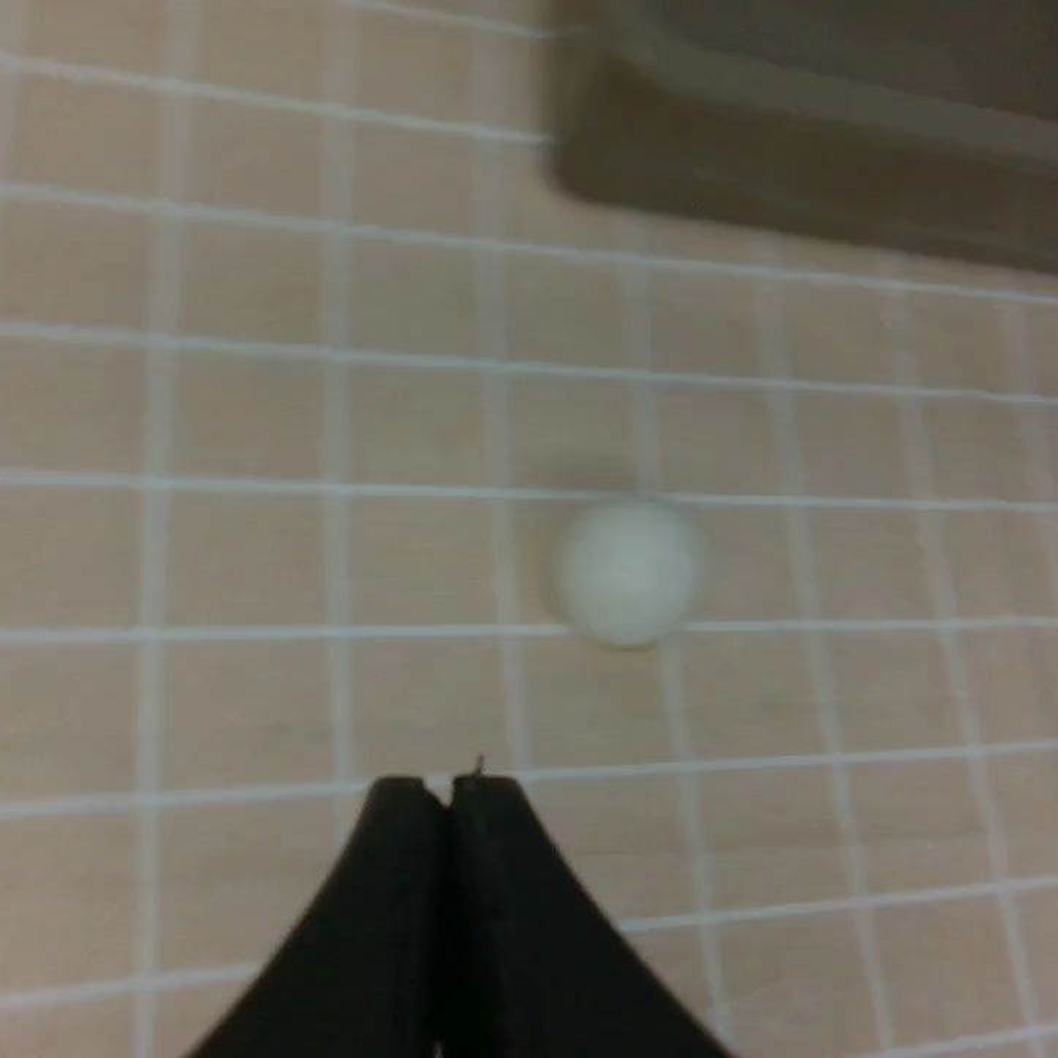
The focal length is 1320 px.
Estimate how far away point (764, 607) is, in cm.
38.7
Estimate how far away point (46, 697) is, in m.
0.31
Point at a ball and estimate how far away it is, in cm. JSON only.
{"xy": [628, 563], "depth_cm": 36.9}
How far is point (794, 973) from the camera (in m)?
0.35
